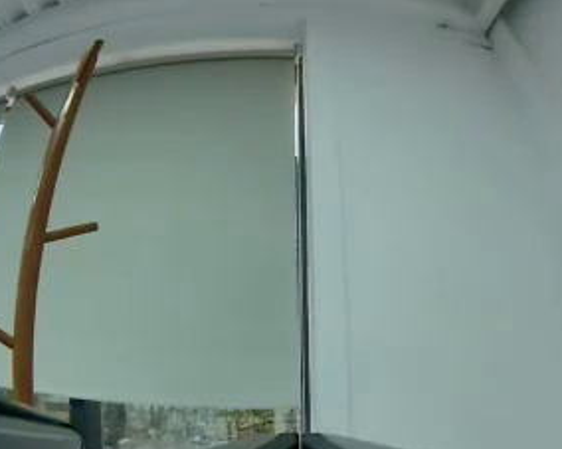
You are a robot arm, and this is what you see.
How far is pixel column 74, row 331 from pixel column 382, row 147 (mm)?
About 1392 millimeters, straight-line.

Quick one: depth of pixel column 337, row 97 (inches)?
Estimated at 46.5 inches.

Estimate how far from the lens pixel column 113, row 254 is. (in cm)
114.3 centimeters, roughly.

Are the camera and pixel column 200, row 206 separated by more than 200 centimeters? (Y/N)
N.

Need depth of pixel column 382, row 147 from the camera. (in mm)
Its depth is about 1087 millimeters.

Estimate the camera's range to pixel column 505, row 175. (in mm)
1060 millimeters or so.

